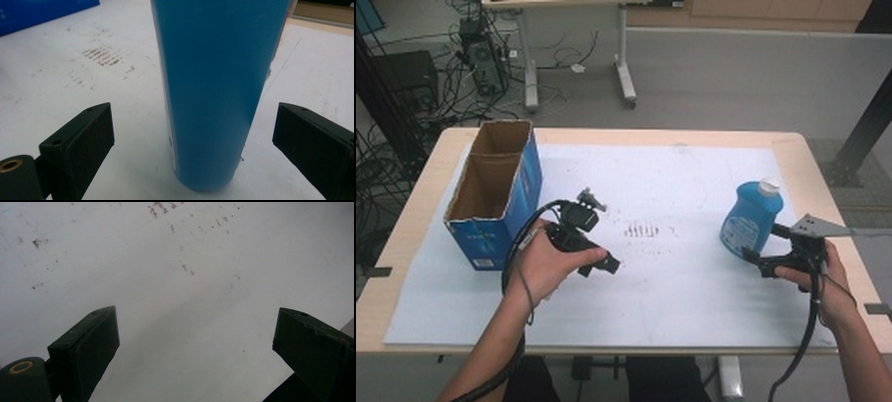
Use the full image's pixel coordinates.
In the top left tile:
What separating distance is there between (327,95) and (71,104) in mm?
276

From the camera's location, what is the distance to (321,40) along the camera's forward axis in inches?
10.99

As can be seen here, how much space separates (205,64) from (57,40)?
358 mm

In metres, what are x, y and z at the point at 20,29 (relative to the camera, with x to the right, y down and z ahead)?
(-0.312, -0.144, 0.360)

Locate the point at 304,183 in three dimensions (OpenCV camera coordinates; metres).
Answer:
(0.091, 0.059, 0.128)

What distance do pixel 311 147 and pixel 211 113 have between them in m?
0.043

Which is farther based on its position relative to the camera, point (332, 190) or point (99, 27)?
point (99, 27)

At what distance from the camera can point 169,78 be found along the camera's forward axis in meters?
0.069

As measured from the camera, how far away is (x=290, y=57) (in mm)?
247

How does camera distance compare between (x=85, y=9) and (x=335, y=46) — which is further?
(x=85, y=9)

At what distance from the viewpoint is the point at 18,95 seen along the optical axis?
8.45 inches

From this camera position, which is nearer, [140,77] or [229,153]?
[229,153]

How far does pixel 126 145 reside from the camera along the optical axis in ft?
0.520

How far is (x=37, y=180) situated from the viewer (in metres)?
0.051

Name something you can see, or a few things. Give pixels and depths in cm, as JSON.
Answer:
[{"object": "bottle", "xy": [216, 91], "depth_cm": 6.5}]

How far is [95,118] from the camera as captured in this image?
0.078 metres

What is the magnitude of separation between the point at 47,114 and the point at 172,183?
5.95 inches

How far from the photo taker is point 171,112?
0.265 feet
